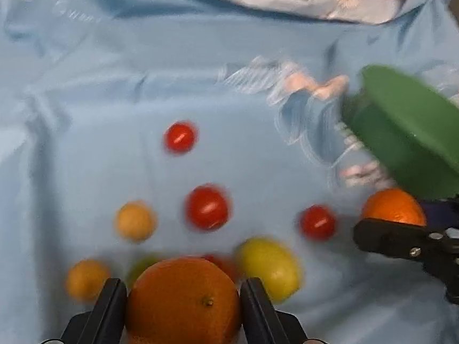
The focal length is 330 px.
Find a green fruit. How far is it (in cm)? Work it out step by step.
Location: (266, 260)
Edge pixels: (244, 242), (297, 289)
Apparent size = sqrt((297 - 244)^2 + (289 - 242)^2) = 71 px
Real size: about 4.3 cm
Distance = focal length * real size / apparent size = 330 * 4.3 / 71 = 20.0 cm
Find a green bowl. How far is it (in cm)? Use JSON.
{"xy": [444, 166], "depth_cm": 20.0}
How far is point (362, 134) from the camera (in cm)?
27.1
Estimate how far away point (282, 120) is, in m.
0.331
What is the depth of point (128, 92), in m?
0.298
